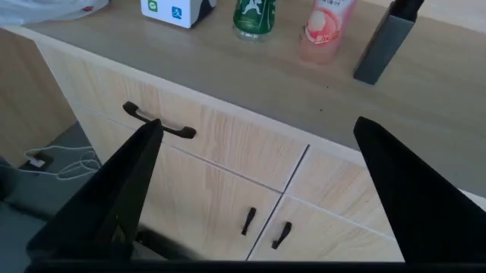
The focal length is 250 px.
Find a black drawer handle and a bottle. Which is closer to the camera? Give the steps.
Black drawer handle: pixel (287, 227), depth ≈ 46.3 cm
Bottle: pixel (321, 35), depth ≈ 37.1 cm
Depths: 37.1 < 46.3
Closer: bottle
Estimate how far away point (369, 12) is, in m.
0.551
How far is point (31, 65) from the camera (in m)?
1.164
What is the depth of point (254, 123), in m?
0.327
